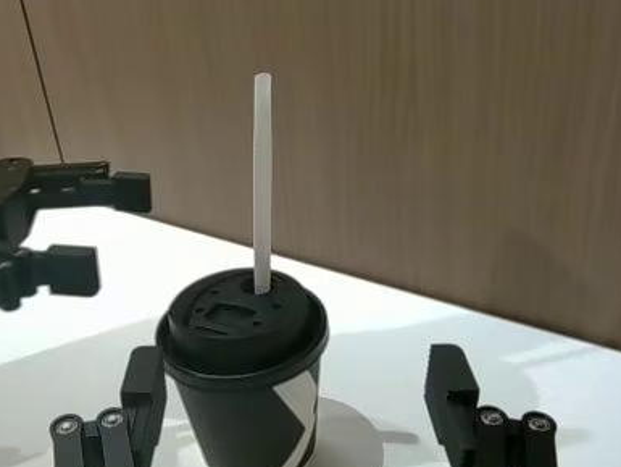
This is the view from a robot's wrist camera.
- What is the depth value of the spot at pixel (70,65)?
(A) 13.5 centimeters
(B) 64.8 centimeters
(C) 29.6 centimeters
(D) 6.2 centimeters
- B
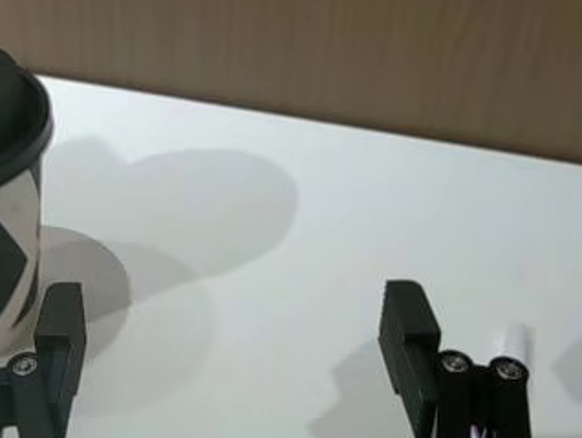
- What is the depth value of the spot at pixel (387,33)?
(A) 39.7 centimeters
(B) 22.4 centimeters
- A
